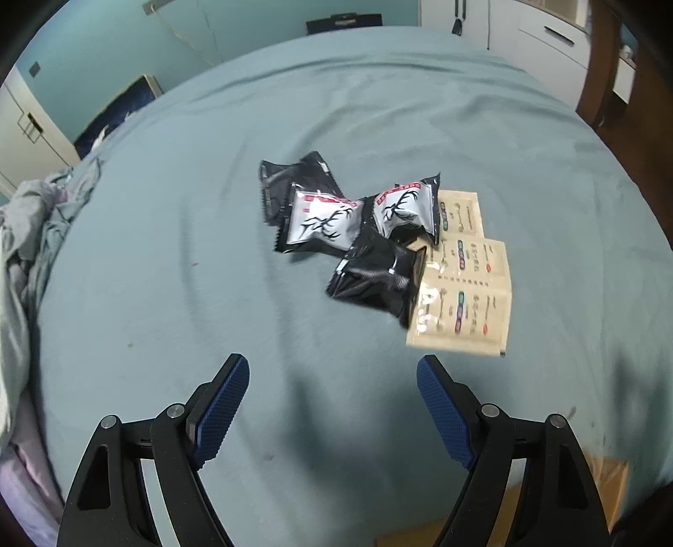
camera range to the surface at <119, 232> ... 10.0 inches
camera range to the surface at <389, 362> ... 6.4 inches
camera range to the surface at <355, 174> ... 8.8 inches
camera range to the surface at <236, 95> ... 13.3 inches
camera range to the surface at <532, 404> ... 5.3 inches
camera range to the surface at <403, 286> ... 6.4 inches
